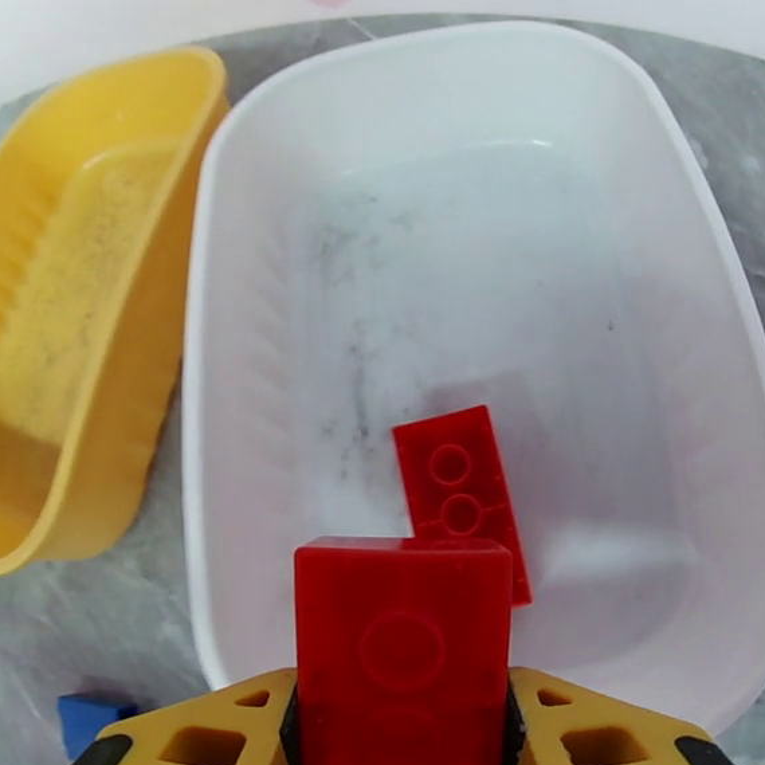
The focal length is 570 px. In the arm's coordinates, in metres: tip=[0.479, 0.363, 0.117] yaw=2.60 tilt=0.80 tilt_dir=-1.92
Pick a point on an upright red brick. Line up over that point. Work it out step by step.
Upright red brick: at (401, 632)
Where the gripper would land: (410, 692)
Gap right in the image ≈ 0.003 m
Gap up in the image ≈ 0.013 m
Image right, in the arm's axes = (cos(yaw), sin(yaw)) = (cos(2.60), sin(2.60)) = (-0.857, 0.516)
Image up, in the arm's axes = (-sin(yaw), cos(yaw)) = (-0.516, -0.857)
Move = gap right × image right + gap up × image up = 0.003 × (-0.857, 0.516) + 0.013 × (-0.516, -0.857) = (-0.009, -0.010) m
New position = tip + move = (0.479, 0.363) + (-0.009, -0.010) = (0.470, 0.353) m
Length of the move = √((-0.009)² + (-0.010)²) = 0.013 m
Lined up already (within 0.02 m)? 0.013 < 0.02, so yes
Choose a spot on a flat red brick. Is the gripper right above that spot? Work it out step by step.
Flat red brick: at (458, 485)
Where the gripper would land: (410, 692)
Gap right in the image ≈ 0.001 m
Gap up in the image ≈ 0.050 m
Image right, in the arm's axes = (cos(yaw), sin(yaw)) = (cos(2.60), sin(2.60)) = (-0.857, 0.516)
Image up, in the arm's axes = (-sin(yaw), cos(yaw)) = (-0.516, -0.857)
Move = gap right × image right + gap up × image up = 0.001 × (-0.857, 0.516) + 0.050 × (-0.516, -0.857) = (-0.027, -0.042) m
New position = tip + move = (0.479, 0.363) + (-0.027, -0.042) = (0.452, 0.321) m
Length of the move = √((-0.027)² + (-0.042)²) = 0.050 m
Lined up (within 0.02 m)? 0.050 ≥ 0.02, so no
